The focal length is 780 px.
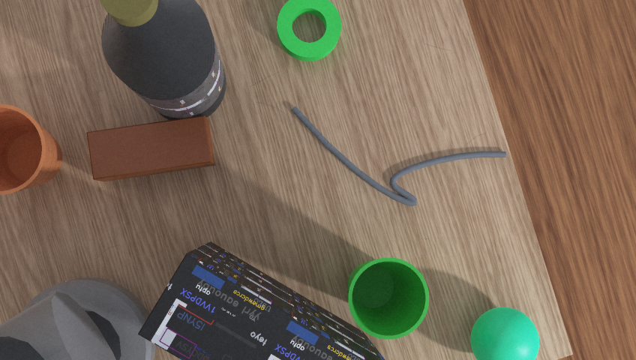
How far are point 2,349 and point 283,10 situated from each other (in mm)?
400

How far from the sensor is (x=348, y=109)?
73.9cm

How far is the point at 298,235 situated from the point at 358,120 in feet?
0.40

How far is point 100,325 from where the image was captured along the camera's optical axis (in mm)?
652

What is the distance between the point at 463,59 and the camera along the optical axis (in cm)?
74.8

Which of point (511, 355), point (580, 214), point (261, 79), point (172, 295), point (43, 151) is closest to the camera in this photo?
point (172, 295)

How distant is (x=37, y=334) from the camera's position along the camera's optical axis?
0.50m

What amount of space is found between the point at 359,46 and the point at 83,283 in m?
0.33

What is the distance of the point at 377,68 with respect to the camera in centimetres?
74.2

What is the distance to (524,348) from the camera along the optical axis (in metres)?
0.68

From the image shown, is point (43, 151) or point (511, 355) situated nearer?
point (43, 151)

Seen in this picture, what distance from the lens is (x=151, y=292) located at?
72.1 cm

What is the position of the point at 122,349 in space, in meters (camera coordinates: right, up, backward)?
(-0.170, -0.148, -0.683)

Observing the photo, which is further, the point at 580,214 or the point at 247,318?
the point at 580,214

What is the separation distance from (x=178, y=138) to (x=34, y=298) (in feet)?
0.62

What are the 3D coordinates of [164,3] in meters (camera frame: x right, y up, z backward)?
(-0.098, 0.112, -0.498)

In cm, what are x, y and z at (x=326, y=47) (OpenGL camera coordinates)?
(0.8, 12.2, -72.1)

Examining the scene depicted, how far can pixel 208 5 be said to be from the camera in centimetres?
73.5

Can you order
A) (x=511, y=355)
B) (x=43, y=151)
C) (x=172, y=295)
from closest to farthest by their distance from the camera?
(x=172, y=295)
(x=43, y=151)
(x=511, y=355)

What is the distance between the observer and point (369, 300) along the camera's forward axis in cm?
72.9

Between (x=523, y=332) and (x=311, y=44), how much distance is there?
12.57 inches

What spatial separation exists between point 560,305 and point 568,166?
0.915ft
